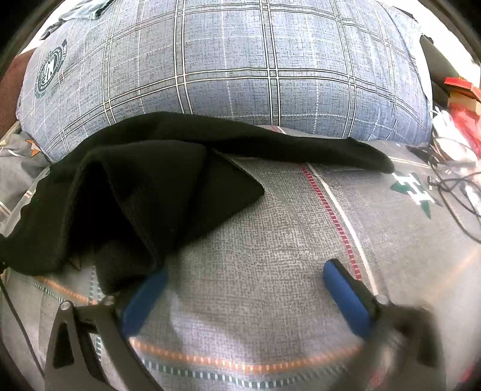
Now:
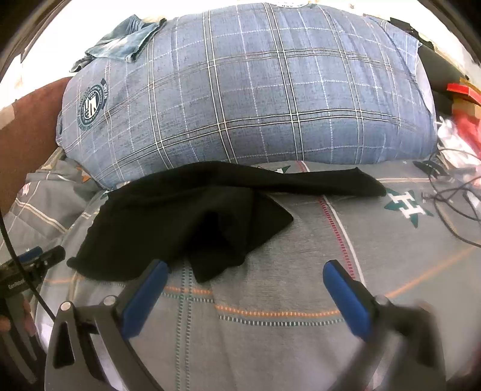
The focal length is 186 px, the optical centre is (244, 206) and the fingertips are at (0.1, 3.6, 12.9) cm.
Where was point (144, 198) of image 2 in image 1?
[73, 166]
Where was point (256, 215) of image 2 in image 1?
[204, 184]
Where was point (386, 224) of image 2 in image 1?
[397, 210]
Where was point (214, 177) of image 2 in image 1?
[155, 129]
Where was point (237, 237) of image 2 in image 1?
[152, 218]
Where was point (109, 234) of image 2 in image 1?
[33, 214]
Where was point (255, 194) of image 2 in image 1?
[208, 152]
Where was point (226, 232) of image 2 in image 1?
[125, 205]
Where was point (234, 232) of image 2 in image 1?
[141, 206]
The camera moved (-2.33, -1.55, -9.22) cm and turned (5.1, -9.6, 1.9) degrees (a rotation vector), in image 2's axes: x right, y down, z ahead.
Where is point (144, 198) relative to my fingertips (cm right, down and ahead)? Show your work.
Match in image 1: (73, 166)
Lens distortion: too large to triangulate
Depth ≈ 29.7 cm
Right of the camera ≈ -17.9 cm
Down from the camera ≈ -1.5 cm
From the fingertips = (right, down, depth) - fingertips = (-17.9, -1.5, 29.7) - (0.1, 3.6, 12.9) = (-18.0, -5.1, 16.8) cm
Would closing now pinch that exact spot? no
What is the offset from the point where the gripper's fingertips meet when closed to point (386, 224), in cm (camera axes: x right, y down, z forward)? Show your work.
Match in image 1: (397, 210)
Lens distortion: noticeable, but triangulation still works here
Corrected for the turn = (397, 210) rotated by (-5.1, 9.6, -1.9) degrees = (460, 222)
Parallax in x = 460 - 386 = 74 px
Pixels from centre = 460 - 244 = 216 px
Depth = (focal length * move right - pixels from centre * move ahead) / parallax = (186 * (-2.33) - 216 * (-9.22)) / 74 = (-433.38 - (-1991.52)) / 74 = 1558.14 / 74 = 21.1 cm
Right of the camera ≈ 20.6 cm
Down from the camera ≈ 2.6 cm
From the fingertips = (right, down, depth) - fingertips = (20.6, 2.6, 21.1) - (0.1, 3.6, 12.9) = (20.5, -1.0, 8.2) cm
Would closing now pinch that exact spot? no
